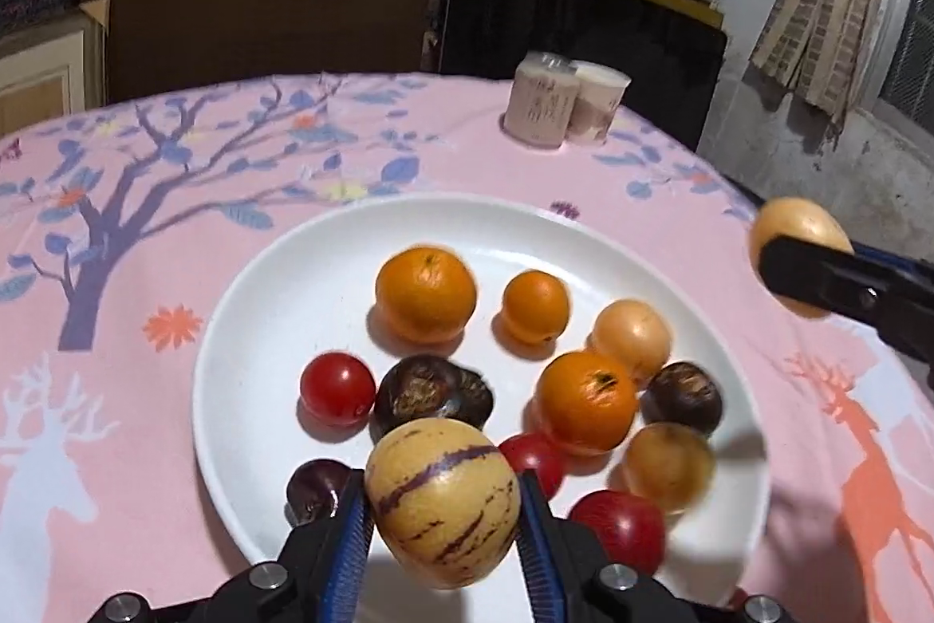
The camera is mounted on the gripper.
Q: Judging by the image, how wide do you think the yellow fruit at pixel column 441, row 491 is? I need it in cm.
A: 3.1 centimeters
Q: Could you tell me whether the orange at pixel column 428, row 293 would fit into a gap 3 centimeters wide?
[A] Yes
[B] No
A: B
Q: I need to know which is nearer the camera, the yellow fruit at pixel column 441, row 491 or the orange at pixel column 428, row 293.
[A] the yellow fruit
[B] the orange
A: A
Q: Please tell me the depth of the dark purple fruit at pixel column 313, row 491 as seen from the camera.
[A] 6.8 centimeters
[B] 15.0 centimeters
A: B
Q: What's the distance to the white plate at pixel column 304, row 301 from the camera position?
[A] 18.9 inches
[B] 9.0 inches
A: B
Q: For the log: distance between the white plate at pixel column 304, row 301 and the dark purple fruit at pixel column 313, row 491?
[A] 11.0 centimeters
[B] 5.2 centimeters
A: A
